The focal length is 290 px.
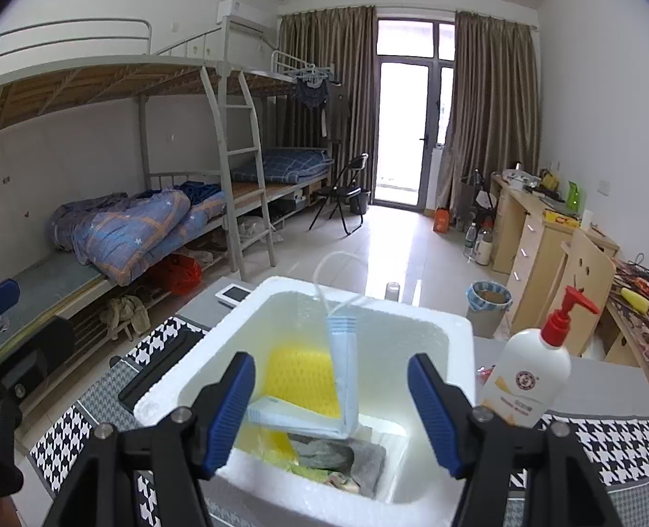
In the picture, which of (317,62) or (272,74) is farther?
(317,62)

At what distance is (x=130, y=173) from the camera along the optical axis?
1952 millimetres

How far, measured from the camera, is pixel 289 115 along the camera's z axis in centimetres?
350.6

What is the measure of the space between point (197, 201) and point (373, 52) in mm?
2845

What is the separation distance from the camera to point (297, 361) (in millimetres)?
247

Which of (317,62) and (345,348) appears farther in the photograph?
(317,62)

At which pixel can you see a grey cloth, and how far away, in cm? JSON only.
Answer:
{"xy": [354, 457], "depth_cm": 18.1}

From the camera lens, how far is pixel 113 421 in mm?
249

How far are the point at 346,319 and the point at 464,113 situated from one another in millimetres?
3412

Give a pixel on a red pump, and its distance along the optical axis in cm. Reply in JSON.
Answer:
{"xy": [556, 328], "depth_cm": 18.6}

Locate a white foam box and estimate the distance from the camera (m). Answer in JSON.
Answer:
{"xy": [364, 304], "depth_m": 0.224}

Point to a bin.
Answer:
(488, 301)

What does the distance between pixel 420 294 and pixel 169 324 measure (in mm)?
1718

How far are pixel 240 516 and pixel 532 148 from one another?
3.701m

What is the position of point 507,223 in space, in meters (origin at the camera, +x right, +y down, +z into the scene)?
(1.466, -0.349, 1.983)

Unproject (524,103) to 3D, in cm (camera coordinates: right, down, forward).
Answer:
(223.3, -187.4, 232.0)

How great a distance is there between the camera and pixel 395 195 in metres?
3.605

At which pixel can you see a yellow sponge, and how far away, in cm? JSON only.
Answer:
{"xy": [297, 376], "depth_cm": 24.6}

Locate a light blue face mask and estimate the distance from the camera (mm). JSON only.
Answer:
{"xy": [302, 416], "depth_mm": 200}

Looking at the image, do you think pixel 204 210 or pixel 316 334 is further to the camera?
pixel 204 210

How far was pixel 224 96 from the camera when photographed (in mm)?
1517

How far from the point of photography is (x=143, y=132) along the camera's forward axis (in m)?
1.917

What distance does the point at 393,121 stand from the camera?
322.8 centimetres
